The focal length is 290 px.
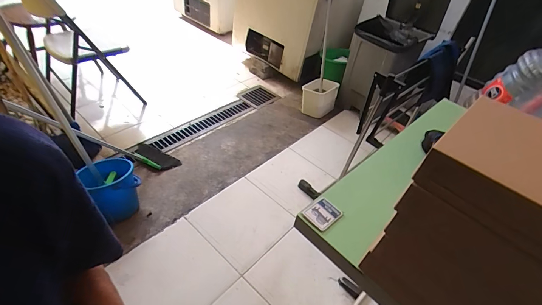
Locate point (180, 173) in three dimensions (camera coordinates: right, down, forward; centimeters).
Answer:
(-49.1, 11.4, 156.9)

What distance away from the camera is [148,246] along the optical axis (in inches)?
47.18

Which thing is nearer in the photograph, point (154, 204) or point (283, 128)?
point (154, 204)

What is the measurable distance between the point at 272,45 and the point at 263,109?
0.53 meters

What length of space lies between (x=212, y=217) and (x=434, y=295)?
3.490 ft

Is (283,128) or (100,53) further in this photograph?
(283,128)

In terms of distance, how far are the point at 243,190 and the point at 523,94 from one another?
50.68 inches

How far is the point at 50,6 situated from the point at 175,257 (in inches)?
53.25

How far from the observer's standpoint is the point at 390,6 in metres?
1.78

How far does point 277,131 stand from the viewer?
1966 millimetres

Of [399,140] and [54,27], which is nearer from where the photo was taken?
[399,140]

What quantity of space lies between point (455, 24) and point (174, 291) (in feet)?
6.92

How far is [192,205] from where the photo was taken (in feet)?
4.51

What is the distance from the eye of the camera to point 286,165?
1662 mm

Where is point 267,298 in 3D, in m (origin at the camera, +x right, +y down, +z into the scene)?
(-0.015, 0.568, 1.123)

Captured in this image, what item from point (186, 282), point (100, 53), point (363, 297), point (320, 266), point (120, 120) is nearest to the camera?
point (363, 297)

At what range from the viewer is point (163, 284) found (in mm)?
1102

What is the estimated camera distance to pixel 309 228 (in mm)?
545

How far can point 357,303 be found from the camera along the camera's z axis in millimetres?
826

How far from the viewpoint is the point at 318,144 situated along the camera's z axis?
1.86 meters

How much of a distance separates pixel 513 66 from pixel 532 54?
0.223 ft

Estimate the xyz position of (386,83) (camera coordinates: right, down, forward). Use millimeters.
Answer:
(412, -247, 1024)

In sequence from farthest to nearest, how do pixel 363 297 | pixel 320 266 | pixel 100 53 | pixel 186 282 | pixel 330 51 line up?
pixel 330 51
pixel 100 53
pixel 320 266
pixel 186 282
pixel 363 297
